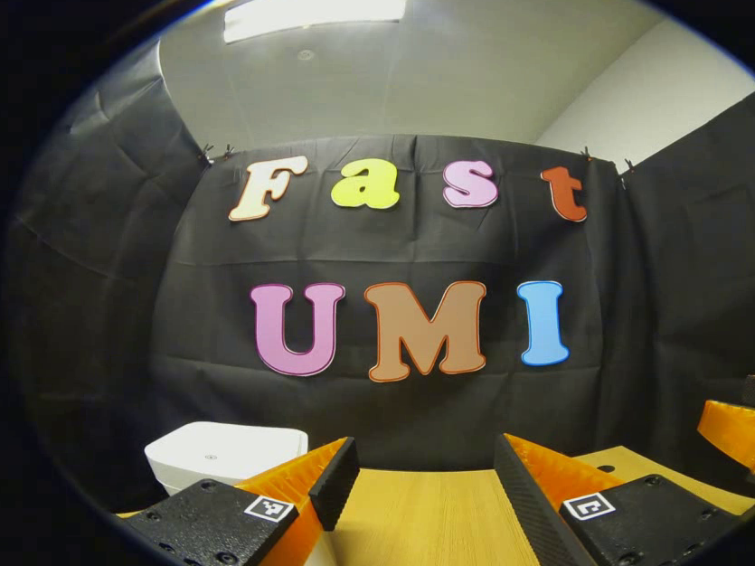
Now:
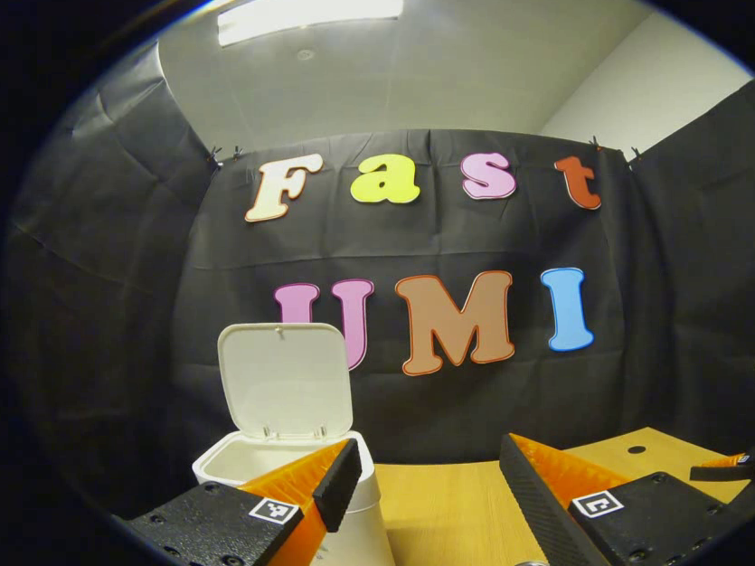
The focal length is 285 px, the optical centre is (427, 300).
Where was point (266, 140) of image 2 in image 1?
[258, 140]
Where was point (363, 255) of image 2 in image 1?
[338, 259]
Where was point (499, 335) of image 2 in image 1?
[470, 347]
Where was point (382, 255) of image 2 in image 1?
[357, 260]
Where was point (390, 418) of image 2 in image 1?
[354, 422]
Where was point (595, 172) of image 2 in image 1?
[583, 183]
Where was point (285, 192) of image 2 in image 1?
[268, 192]
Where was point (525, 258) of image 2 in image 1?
[502, 269]
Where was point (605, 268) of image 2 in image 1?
[586, 283]
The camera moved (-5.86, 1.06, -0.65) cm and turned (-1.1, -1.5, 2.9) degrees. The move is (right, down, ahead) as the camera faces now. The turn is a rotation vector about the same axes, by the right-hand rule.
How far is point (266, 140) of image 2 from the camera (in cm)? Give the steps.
Match in image 1: (258, 140)
Lens distortion: too large to triangulate
Depth by eye: about 173.4 cm
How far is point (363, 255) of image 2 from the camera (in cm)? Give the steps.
Match in image 1: (338, 259)
Lens distortion: too large to triangulate
Depth by eye: about 79.9 cm
